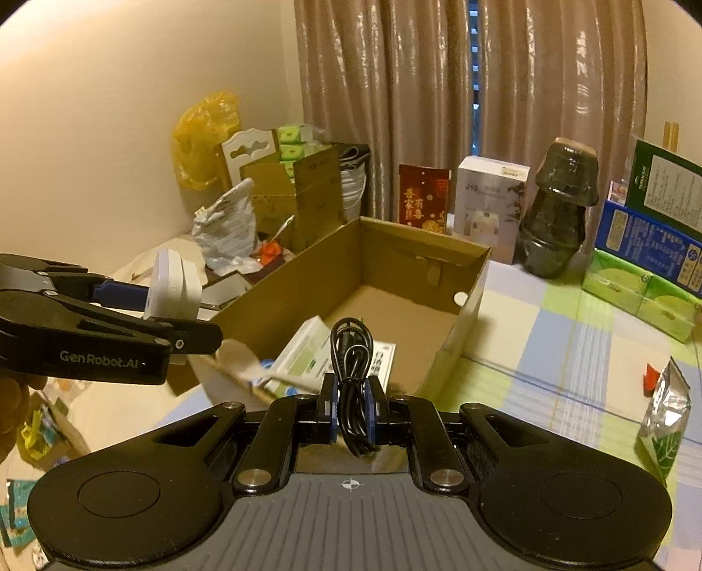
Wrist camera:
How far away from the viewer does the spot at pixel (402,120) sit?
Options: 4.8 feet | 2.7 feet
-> 4.8 feet
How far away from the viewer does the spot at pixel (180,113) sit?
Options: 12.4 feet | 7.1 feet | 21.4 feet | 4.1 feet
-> 4.1 feet
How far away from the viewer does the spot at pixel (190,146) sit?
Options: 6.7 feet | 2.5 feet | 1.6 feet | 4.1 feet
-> 4.1 feet
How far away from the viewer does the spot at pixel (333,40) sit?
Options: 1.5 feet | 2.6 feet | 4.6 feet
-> 4.6 feet
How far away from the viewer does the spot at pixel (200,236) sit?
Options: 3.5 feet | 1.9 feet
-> 3.5 feet
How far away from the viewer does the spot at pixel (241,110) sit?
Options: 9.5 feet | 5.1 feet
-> 5.1 feet
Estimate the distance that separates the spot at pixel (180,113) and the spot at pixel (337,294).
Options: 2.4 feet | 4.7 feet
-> 4.7 feet
